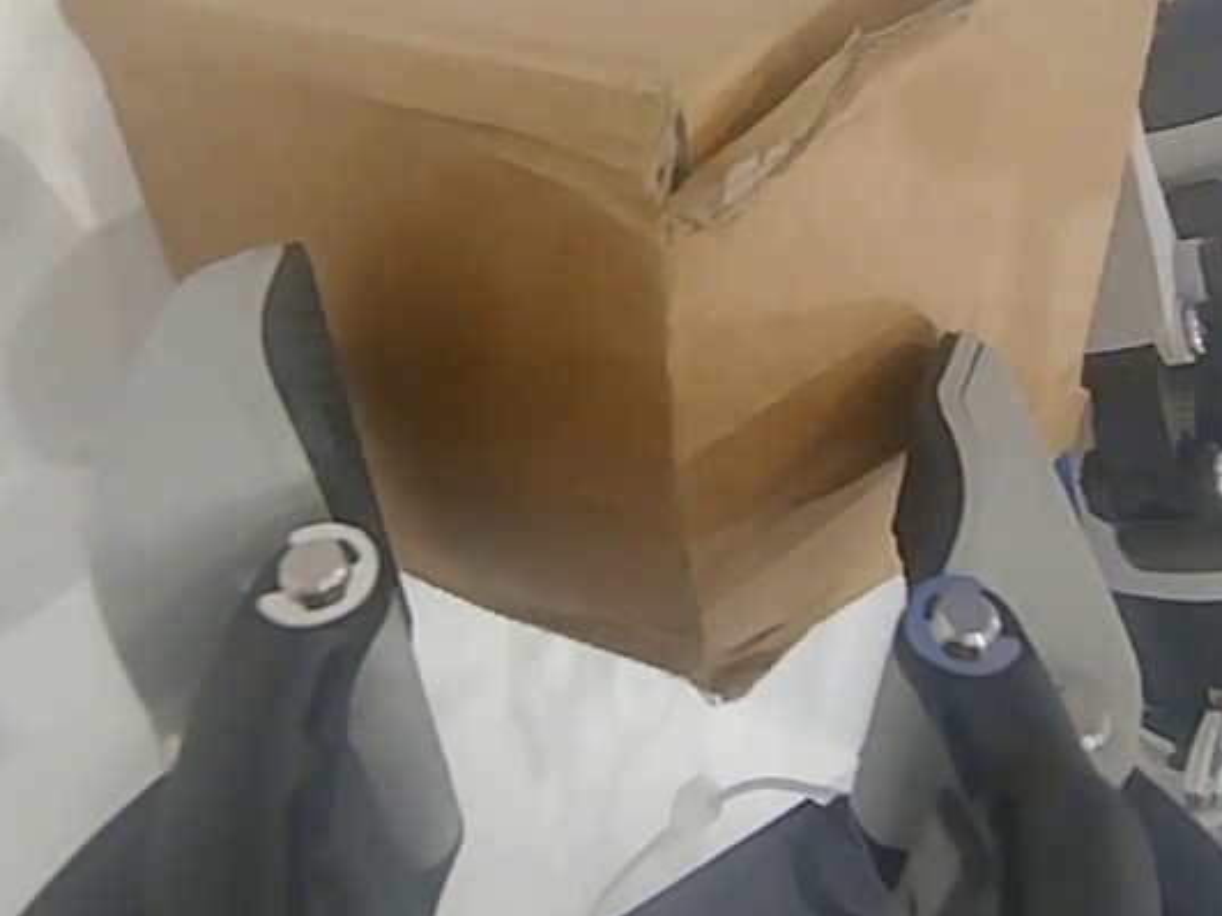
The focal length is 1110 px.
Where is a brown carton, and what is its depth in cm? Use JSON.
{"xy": [650, 159], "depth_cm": 9.2}
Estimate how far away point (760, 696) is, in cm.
42.5
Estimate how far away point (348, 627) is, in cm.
8.7
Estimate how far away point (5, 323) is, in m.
0.127
